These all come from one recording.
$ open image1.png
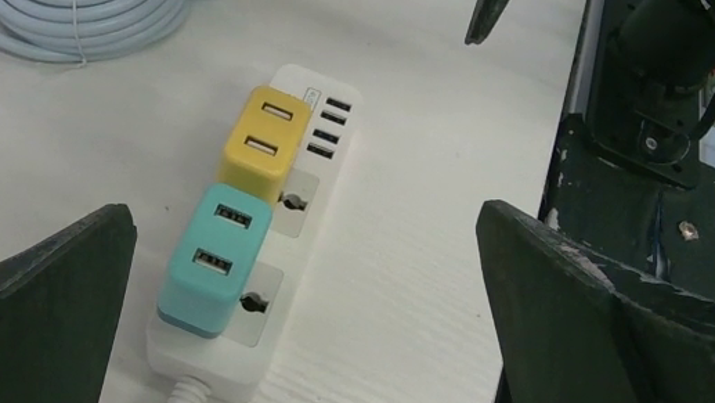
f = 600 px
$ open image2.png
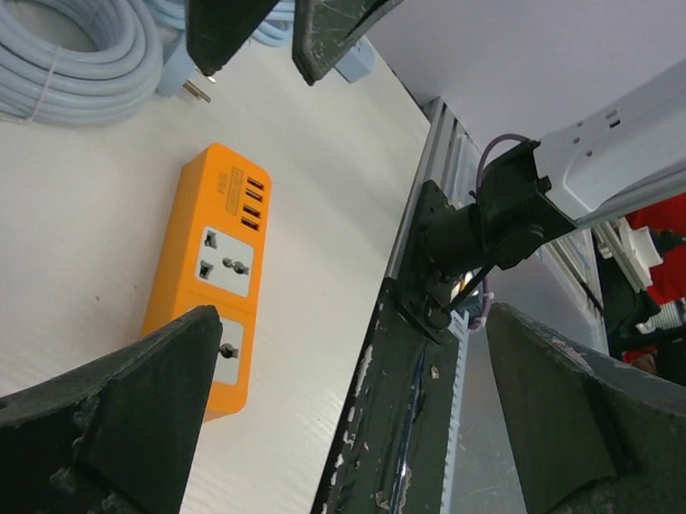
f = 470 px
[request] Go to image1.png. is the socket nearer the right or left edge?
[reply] Left
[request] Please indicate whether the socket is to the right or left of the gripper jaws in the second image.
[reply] Left
